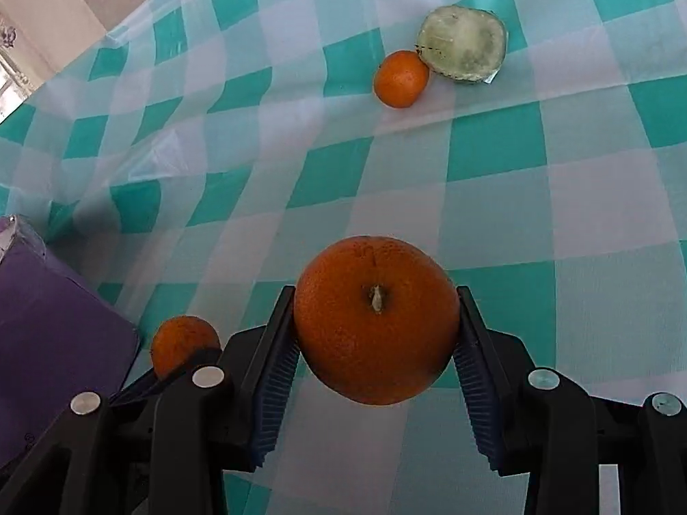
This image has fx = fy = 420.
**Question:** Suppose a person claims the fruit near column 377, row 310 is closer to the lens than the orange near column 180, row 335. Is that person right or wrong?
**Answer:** right

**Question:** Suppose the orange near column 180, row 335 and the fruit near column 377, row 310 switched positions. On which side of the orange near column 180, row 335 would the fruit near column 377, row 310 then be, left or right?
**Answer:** left

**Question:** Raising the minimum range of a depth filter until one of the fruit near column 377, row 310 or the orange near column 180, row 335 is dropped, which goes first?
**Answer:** the fruit

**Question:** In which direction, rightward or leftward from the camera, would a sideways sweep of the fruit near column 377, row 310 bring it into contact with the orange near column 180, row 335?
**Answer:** leftward

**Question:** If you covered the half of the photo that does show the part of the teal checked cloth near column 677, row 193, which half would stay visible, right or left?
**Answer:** left

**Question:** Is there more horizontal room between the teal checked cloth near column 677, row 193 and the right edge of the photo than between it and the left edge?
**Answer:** no

